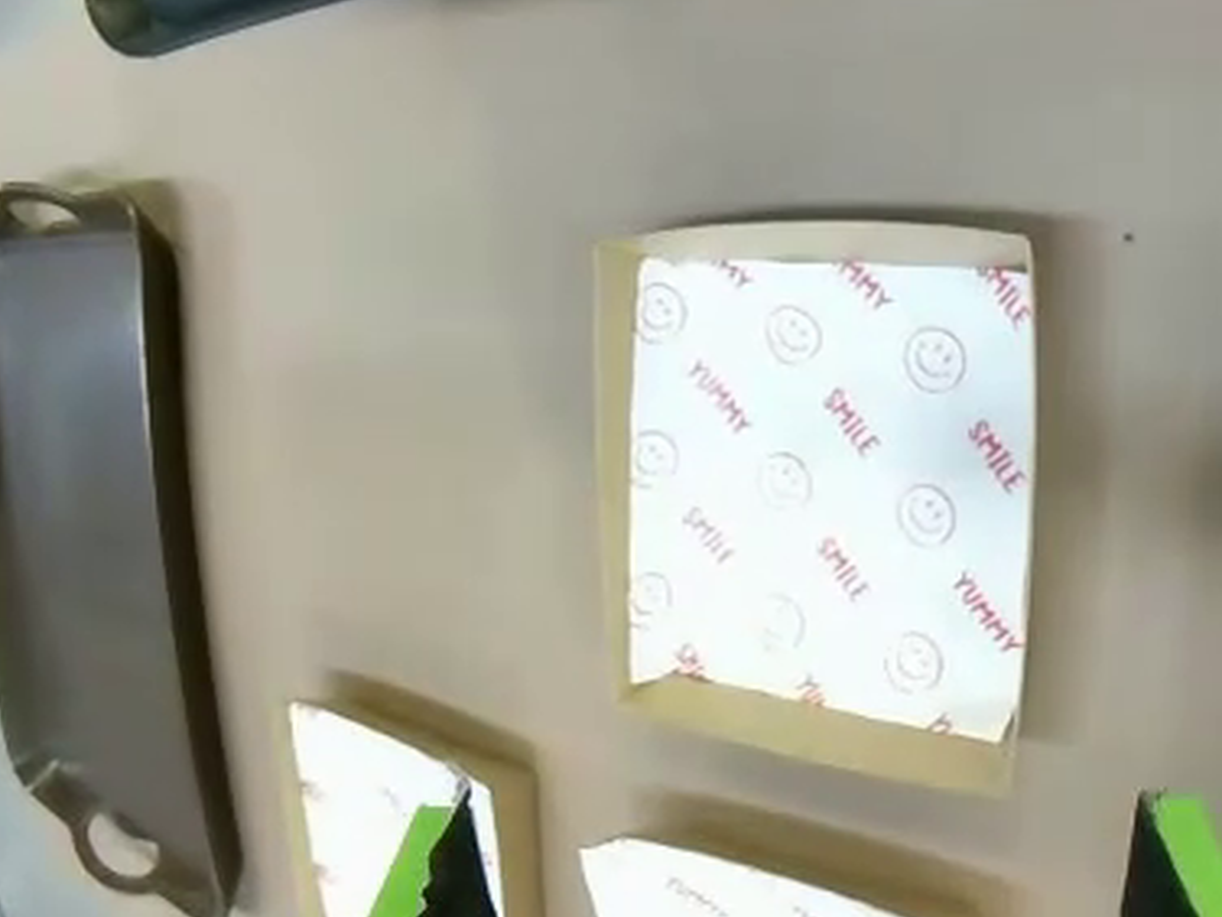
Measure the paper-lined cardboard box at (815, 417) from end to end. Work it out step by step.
Actual size: about 15.8 cm
Edges: (815, 222), (815, 759)
Apparent size = 759 - 222 = 537 px
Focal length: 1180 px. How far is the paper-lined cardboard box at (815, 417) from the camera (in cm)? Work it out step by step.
Distance = focal length * actual size / apparent size = 1180 * 15.8 / 537 = 34.7 cm
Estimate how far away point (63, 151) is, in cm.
54.4
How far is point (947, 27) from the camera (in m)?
0.298
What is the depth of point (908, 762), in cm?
33.9
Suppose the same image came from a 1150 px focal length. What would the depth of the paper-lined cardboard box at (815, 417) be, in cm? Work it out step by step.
Distance = focal length * actual size / apparent size = 1150 * 15.8 / 537 = 33.8 cm
